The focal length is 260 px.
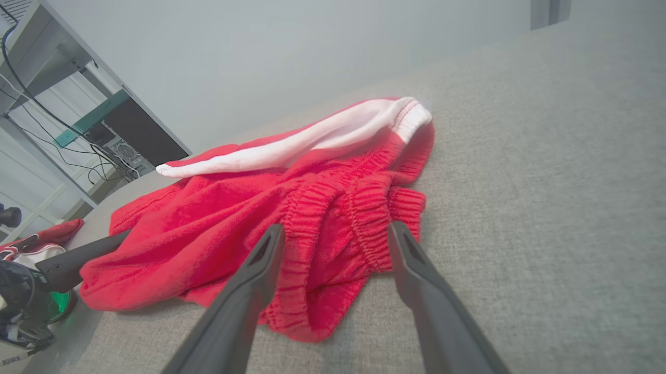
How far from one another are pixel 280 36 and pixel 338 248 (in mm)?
522

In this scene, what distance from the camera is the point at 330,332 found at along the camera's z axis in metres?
0.113

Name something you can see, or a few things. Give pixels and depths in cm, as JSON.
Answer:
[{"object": "shorts", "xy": [233, 218], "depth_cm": 13.8}]

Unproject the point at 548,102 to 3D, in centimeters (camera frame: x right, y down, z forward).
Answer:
(13.8, -5.3, 15.9)

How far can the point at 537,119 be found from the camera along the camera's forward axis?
153 millimetres

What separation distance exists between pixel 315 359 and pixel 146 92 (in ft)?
2.531

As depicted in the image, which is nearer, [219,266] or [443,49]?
[219,266]

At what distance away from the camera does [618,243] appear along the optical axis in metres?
0.093

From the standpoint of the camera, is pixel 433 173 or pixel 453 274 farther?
pixel 433 173

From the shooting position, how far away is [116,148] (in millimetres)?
992

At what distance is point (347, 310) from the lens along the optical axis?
118 mm

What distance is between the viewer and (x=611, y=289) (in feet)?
0.279

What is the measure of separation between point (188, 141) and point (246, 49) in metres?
0.348

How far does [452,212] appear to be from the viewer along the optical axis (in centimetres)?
13.4

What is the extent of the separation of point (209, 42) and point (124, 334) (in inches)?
21.71

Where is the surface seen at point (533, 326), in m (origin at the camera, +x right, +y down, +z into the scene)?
(0.072, 0.051, 0.089)

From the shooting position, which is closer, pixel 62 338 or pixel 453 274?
pixel 453 274

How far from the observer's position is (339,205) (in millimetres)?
118
